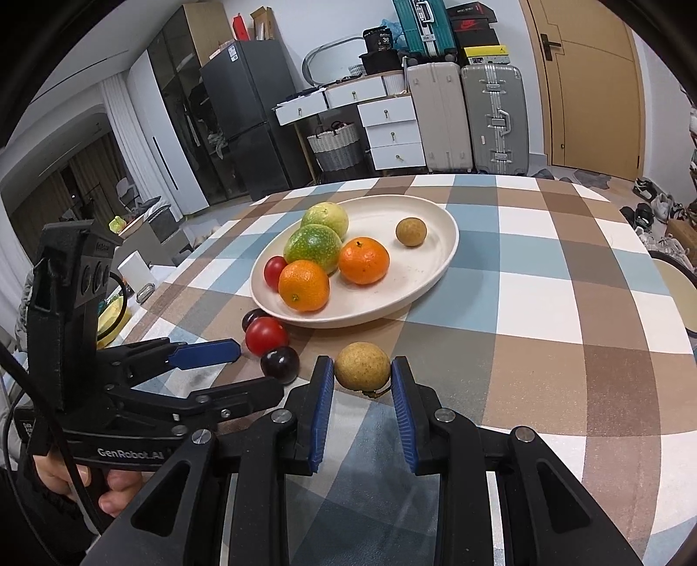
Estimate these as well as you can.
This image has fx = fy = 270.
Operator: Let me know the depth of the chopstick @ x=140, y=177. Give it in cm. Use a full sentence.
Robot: I can't spot any chopstick.
Operator: Find a tan longan. Give the pixel, then the depth in cm.
Robot: x=363, y=366, 12.8 cm
